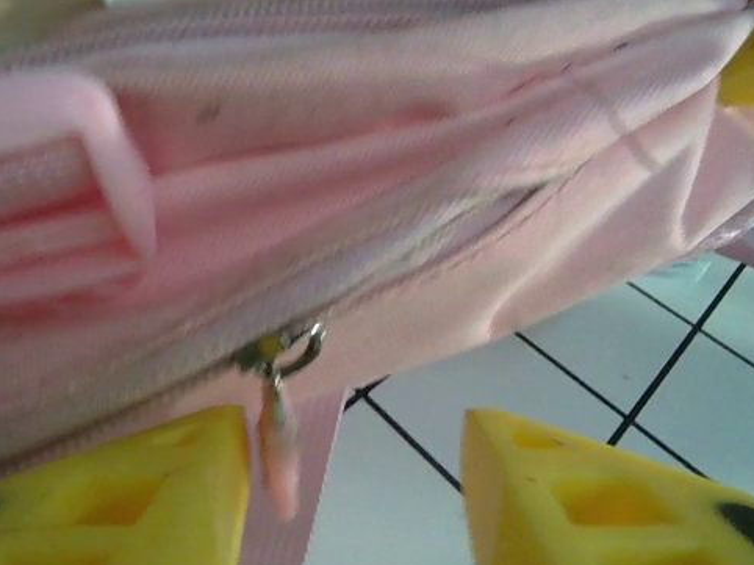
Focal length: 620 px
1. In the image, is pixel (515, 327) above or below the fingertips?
In the image, pixel (515, 327) is above the fingertips.
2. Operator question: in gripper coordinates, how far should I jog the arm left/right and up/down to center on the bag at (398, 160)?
The gripper should go 0.3 inches to the right and 1.4 inches up.
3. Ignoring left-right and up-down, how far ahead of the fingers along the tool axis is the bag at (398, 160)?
Roughly 0.9 inches ahead of the tips.
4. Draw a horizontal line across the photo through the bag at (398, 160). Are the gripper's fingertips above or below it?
The gripper's fingertips appear below the bag at (398, 160) in the photo.
